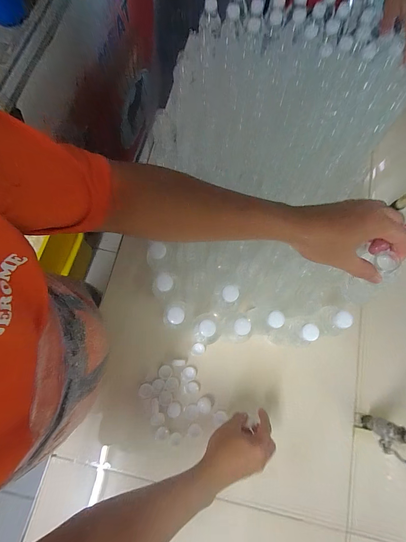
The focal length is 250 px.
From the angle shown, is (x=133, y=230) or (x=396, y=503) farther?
(x=396, y=503)

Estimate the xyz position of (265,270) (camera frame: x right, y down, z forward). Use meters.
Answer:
(0.115, -0.001, 0.466)

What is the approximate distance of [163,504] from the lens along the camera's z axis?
13.03 inches

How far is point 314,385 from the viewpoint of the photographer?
1.817 feet

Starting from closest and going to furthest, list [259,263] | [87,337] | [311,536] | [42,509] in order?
[87,337] < [259,263] < [42,509] < [311,536]

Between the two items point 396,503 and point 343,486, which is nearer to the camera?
point 343,486

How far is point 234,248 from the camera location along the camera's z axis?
452 millimetres

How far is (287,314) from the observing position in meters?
0.478

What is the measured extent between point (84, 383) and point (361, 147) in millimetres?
669

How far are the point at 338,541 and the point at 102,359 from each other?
663mm

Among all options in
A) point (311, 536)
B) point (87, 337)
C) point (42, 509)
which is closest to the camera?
point (87, 337)

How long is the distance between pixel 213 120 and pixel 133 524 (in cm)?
68.9

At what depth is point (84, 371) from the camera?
34.6 centimetres

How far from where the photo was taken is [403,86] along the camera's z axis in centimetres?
57.4

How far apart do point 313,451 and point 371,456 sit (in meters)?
0.218

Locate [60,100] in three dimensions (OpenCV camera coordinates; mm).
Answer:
(-578, -689, 1014)

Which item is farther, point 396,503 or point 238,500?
point 396,503

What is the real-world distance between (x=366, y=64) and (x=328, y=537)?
3.582 feet

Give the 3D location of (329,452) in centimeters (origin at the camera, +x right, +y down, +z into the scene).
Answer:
(26.0, 37.1, 51.2)

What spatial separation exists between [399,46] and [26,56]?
112.1cm

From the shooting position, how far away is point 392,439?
1.545 feet

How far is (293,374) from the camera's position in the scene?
565mm

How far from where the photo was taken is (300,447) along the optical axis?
52.3 centimetres
